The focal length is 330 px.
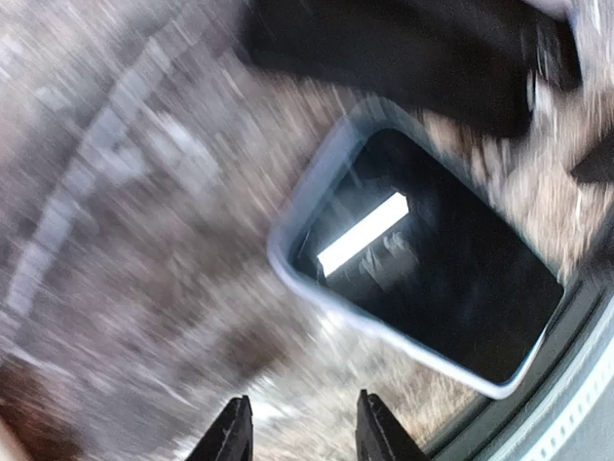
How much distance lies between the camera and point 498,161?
0.154 meters

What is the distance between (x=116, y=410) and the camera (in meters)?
0.125

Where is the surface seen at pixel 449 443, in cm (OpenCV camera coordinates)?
(8.3, 12.1, 15.3)

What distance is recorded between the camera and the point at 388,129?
136 millimetres

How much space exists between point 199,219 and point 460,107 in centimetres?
13.0

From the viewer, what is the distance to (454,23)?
0.135 meters

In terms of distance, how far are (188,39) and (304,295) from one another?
126 millimetres

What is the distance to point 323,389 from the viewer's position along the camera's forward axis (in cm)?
14.0

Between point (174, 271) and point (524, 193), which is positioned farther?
point (524, 193)

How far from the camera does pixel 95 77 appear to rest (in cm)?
12.2

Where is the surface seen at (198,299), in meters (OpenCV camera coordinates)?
(-0.045, 0.029, 0.132)

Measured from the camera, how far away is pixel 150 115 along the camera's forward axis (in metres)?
0.127

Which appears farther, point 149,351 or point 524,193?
point 524,193

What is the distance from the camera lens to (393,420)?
0.242 ft

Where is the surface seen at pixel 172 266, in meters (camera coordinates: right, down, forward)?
(-0.055, 0.015, 0.130)

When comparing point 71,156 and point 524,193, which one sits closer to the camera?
point 71,156

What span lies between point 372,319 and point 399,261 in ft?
0.086

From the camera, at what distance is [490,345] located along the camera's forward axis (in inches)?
5.48

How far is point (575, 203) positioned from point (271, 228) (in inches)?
7.40

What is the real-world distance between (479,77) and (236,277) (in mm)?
152

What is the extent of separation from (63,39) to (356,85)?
148 millimetres
